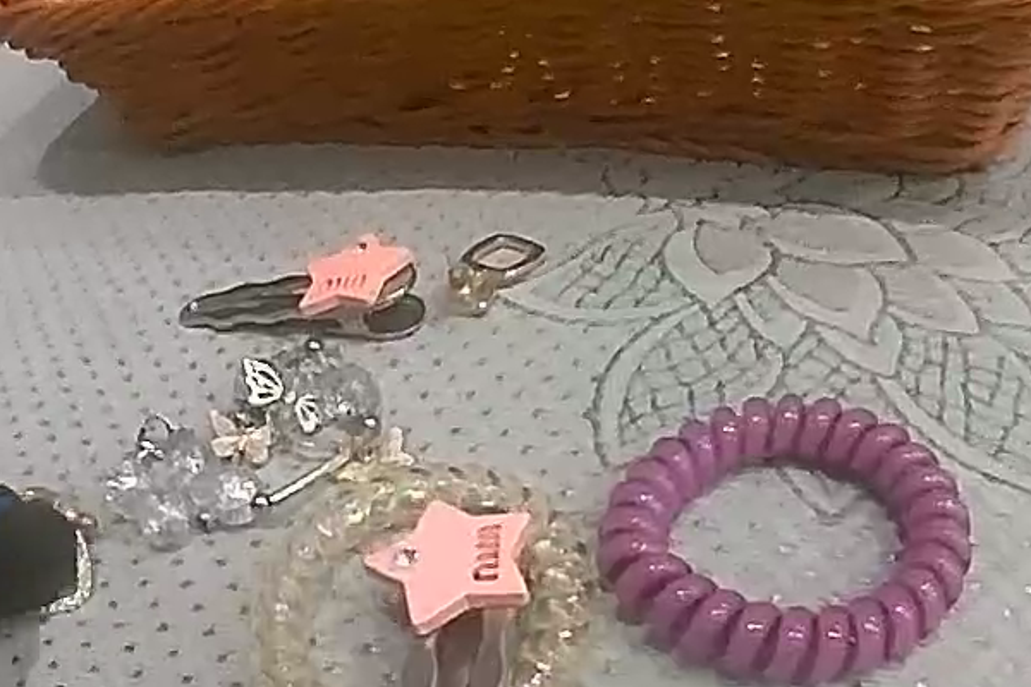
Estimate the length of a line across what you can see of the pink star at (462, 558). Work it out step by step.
Physical size ≈ 2.1 cm
Opposite edges: (388, 582), (529, 538)
Size in the image = √((529 - 388)² + (582 - 538)²) = 148 px
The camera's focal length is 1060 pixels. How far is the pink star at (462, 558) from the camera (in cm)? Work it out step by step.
Distance = focal length · physical size / size in the image = 1060 · 2.1 / 148 = 15.0 cm
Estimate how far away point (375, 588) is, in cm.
16.2
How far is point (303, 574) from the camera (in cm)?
16.7
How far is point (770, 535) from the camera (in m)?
0.157
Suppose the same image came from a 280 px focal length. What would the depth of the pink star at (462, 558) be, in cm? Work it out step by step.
Distance = focal length · physical size / size in the image = 280 · 2.1 / 148 = 4.0 cm
